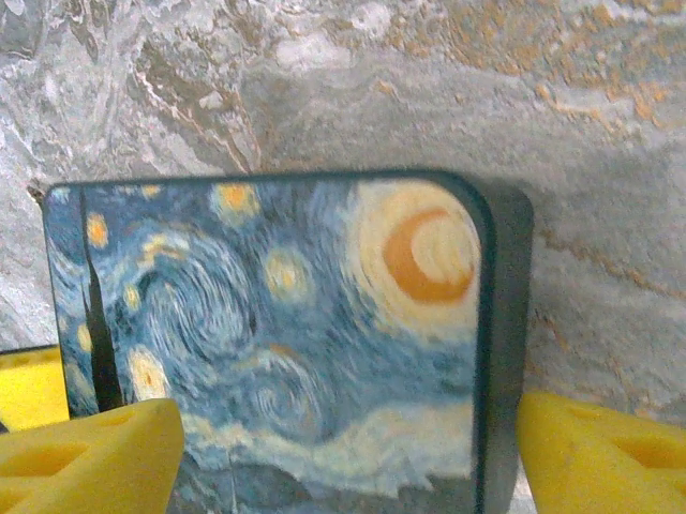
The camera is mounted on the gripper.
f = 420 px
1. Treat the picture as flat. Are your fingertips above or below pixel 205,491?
Above.
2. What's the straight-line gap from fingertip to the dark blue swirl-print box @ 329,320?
0.022 m.
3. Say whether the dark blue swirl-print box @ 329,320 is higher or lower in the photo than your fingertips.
Higher.
